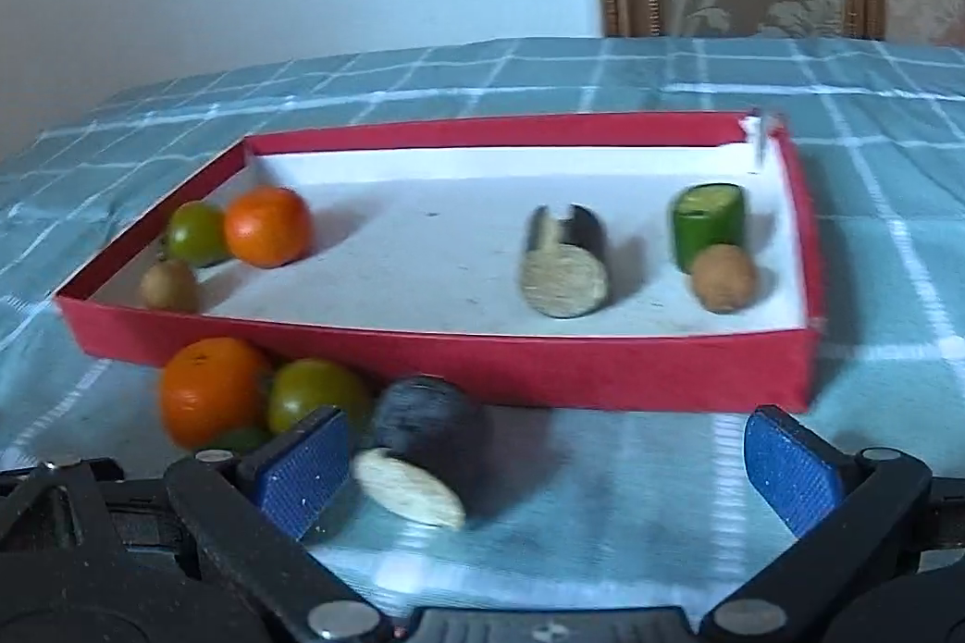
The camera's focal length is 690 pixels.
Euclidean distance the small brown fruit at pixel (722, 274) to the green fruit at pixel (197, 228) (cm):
25.2
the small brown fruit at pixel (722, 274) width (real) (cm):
2.6
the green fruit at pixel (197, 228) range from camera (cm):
31.9
